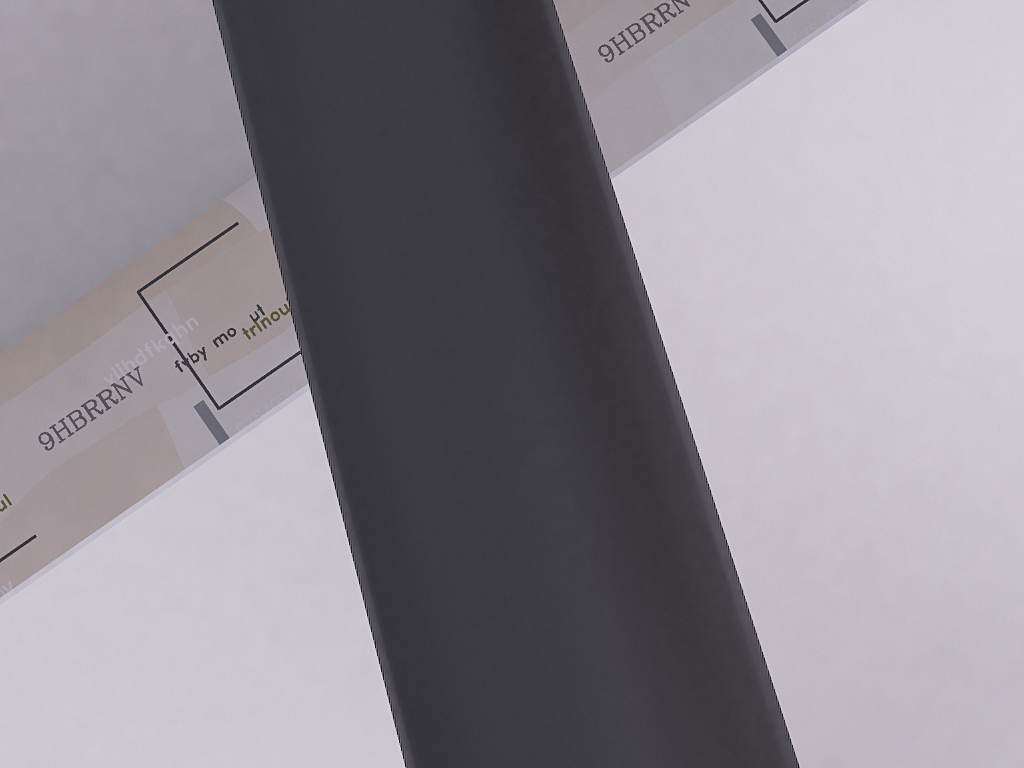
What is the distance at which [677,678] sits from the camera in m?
0.417

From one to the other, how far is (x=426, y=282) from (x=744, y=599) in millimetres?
89

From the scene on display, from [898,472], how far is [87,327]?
0.835 meters

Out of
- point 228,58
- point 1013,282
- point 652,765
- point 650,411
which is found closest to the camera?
point 652,765

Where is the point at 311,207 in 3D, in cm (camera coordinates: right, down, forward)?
(-4.1, -3.6, 46.6)

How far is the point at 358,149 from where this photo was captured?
1.513 ft

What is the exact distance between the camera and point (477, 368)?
0.439 m

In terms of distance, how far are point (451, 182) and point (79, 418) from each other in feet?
3.179

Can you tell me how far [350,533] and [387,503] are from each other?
0.023 metres

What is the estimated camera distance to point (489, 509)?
42.8 cm

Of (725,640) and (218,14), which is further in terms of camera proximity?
(218,14)

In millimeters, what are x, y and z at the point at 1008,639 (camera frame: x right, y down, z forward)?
(140, 72, 642)

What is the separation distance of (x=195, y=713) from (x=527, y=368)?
244 mm

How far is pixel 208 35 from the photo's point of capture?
3.598 ft

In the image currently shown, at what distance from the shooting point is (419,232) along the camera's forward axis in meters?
0.451

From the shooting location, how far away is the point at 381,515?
44.3 cm

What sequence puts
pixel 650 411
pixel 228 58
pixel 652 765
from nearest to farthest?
pixel 652 765
pixel 650 411
pixel 228 58

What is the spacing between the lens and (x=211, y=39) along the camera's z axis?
1105 millimetres

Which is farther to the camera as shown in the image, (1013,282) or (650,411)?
(1013,282)

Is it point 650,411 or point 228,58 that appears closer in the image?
point 650,411

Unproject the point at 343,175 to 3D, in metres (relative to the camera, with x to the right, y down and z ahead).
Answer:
(-0.034, -0.042, 0.462)

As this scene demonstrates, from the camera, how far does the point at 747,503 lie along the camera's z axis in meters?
0.646

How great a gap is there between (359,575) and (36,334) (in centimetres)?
97.1
